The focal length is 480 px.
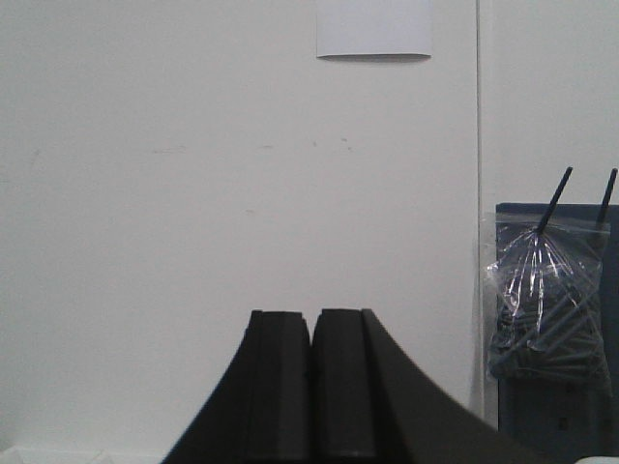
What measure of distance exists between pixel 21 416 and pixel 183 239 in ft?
1.35

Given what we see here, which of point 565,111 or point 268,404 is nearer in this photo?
point 268,404

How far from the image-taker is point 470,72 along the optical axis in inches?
33.77

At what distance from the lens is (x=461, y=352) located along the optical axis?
82.5cm

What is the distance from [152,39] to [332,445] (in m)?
0.93

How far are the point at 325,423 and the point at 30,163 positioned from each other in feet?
3.12

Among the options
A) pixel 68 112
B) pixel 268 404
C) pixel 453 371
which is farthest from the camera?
pixel 68 112

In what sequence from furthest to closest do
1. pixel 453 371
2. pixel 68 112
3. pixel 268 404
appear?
pixel 68 112 > pixel 453 371 > pixel 268 404

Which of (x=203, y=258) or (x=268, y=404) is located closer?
(x=268, y=404)

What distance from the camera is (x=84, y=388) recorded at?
838mm

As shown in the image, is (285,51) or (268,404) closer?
(268,404)

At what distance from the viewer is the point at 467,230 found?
843 millimetres

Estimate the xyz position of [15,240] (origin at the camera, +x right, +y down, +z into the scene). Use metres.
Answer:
(-0.525, 0.042, 0.863)

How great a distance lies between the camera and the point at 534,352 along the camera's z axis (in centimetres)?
72.0

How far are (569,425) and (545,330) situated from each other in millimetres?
178

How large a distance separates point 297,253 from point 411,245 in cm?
20.2

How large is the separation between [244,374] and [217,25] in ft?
2.91

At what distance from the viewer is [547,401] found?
0.78m

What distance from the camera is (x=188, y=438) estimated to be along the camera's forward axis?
0.231 feet

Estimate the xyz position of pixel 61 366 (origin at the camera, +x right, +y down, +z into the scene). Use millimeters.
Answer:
(-433, 262, 842)

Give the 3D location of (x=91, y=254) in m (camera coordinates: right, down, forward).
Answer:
(-0.389, 0.068, 0.858)

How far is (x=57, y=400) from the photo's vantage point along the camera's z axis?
32.97 inches

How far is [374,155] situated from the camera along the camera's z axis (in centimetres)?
85.7
